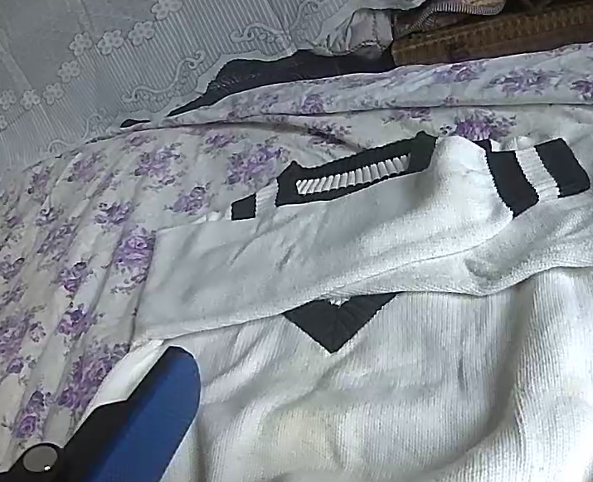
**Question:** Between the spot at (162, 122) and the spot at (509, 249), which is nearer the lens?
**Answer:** Looks like the spot at (509, 249).

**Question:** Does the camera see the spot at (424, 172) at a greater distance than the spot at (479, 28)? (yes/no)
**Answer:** no

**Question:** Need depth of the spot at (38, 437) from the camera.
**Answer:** Close to 12.8 inches.

